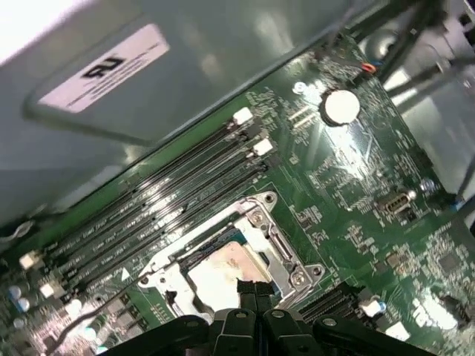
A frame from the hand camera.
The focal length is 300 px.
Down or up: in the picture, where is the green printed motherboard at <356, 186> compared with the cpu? up
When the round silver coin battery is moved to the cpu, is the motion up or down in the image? down
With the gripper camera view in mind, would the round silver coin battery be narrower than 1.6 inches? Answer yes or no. yes
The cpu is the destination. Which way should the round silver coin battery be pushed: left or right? left
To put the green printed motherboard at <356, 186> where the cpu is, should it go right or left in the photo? left
